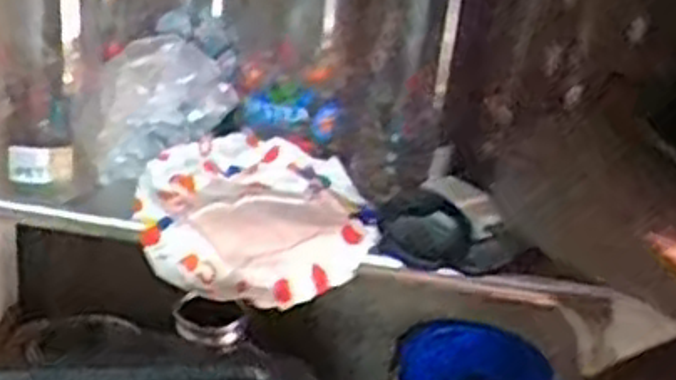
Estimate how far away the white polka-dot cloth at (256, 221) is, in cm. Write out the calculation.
Edge pixels: (134, 221), (376, 221)
Physical span ≈ 16.9 cm
Apparent span = 376 - 134 = 242 px
Focal length ≈ 1050 px
Depth = focal length · physical span / apparent span = 1050 · 16.9 / 242 = 73.3 cm
